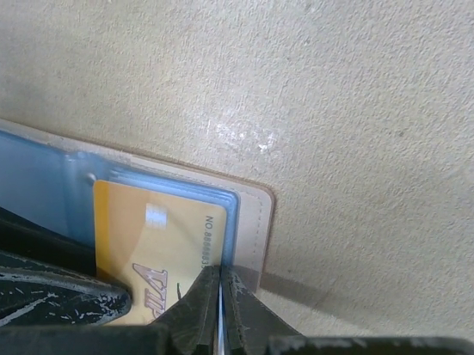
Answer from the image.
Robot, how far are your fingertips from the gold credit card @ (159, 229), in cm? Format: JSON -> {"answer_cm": 3.1}
